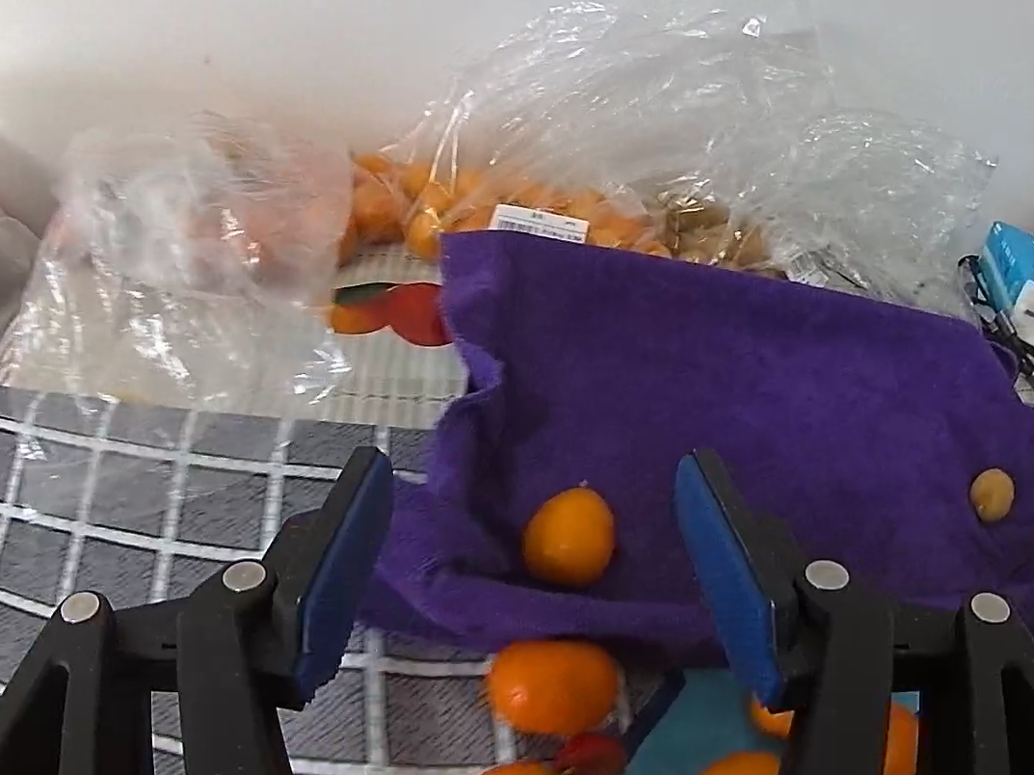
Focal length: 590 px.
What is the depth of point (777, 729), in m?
0.155
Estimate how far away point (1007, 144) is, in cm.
44.8
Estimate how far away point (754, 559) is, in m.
0.074
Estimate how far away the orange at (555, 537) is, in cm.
20.1
